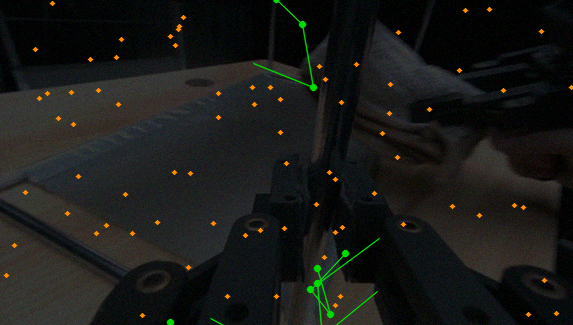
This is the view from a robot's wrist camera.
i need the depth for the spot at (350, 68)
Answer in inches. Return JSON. {"result_in": 2.7}
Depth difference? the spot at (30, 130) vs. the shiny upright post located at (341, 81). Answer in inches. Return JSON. {"result_in": 9.5}
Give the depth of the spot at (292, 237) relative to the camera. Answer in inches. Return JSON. {"result_in": 3.1}
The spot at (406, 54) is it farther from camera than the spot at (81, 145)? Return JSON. {"result": false}
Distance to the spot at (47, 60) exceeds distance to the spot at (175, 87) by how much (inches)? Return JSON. {"result_in": 37.0}
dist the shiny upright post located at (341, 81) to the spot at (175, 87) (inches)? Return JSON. {"result_in": 18.3}
